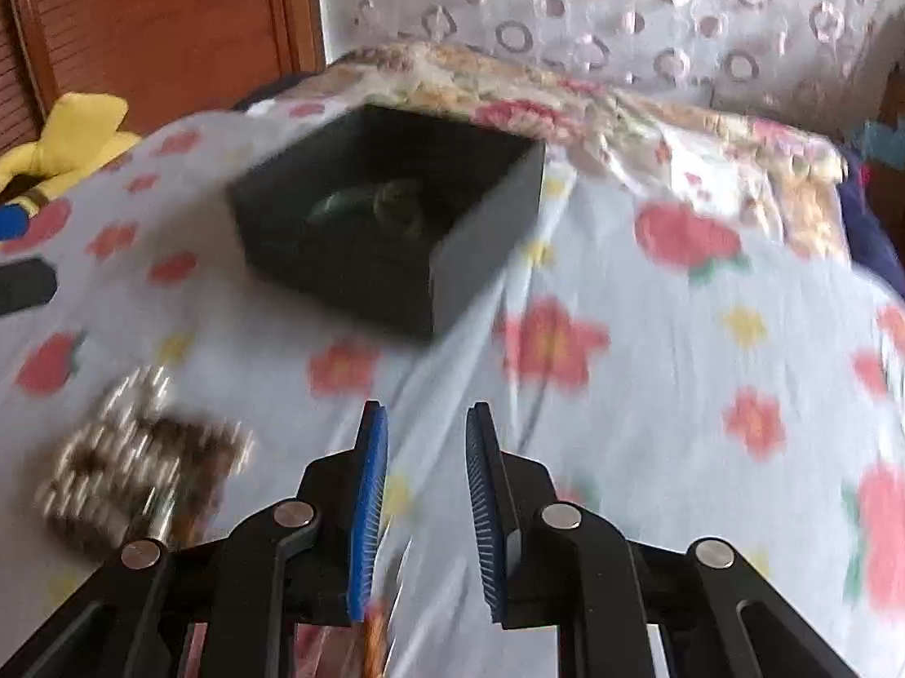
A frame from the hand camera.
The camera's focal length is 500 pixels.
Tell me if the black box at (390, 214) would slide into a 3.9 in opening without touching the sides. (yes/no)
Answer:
No.
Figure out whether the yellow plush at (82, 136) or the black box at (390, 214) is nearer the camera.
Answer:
the black box
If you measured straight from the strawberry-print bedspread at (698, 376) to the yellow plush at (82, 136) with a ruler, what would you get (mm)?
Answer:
About 762 mm apart.
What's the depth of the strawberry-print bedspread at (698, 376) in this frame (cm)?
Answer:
I'd estimate 21.1 cm.
